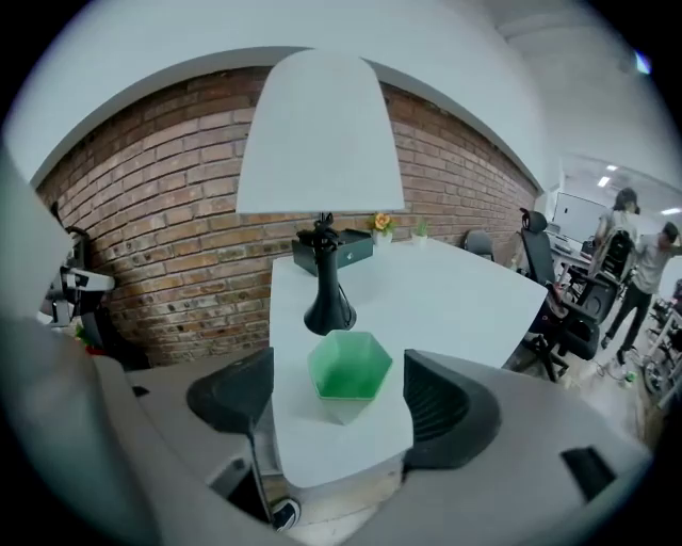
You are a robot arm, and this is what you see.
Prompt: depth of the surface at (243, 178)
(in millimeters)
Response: 132 mm

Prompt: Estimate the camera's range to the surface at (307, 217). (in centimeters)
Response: 58.3 cm

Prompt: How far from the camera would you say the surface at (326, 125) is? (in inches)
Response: 4.2 in

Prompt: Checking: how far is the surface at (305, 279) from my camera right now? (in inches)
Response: 17.2 in

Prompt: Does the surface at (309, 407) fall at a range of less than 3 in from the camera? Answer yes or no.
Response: no

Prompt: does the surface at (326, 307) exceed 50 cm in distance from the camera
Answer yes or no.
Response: no

